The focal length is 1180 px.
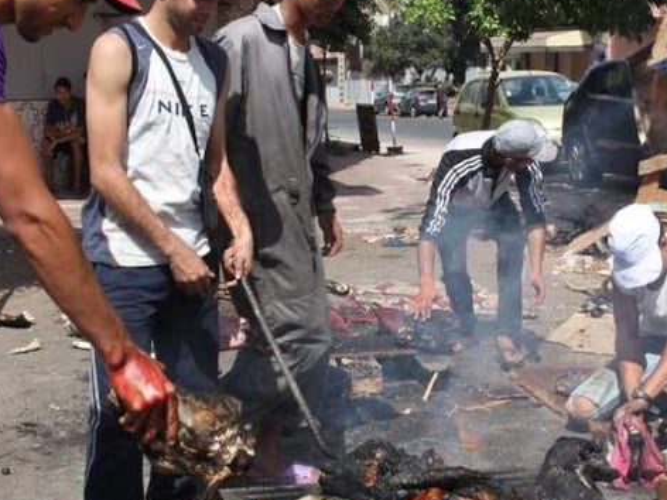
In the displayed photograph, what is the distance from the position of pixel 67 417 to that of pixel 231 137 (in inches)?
94.0

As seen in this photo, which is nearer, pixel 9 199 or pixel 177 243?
pixel 9 199

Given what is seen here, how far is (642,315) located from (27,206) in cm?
367

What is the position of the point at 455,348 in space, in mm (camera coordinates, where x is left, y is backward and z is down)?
(-745, -7136, 600)

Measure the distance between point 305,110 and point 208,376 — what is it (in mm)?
1154

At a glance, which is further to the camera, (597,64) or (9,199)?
(597,64)

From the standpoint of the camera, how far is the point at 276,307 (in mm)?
4397

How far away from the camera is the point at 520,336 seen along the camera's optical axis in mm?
7176

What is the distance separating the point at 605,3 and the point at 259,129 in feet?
23.7

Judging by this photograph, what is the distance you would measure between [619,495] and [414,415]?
55.5 inches

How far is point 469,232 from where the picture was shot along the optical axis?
23.2ft

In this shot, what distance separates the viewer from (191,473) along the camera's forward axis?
3.64 meters

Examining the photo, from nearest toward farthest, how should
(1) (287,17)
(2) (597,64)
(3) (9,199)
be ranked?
(3) (9,199), (1) (287,17), (2) (597,64)

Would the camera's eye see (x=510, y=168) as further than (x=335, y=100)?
No

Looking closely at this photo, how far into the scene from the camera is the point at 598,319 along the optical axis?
8097mm

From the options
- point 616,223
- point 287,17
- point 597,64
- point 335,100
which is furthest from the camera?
point 335,100

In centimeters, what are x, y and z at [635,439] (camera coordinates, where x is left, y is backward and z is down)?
(-132, -510, 83)

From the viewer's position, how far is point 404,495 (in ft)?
11.4

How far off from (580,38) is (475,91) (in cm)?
1495

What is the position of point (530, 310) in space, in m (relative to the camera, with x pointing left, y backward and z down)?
(-1.46, -8.70, 0.45)

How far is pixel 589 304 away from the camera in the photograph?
8943 millimetres

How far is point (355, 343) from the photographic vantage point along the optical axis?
7.08 meters

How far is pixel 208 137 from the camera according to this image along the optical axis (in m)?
3.91
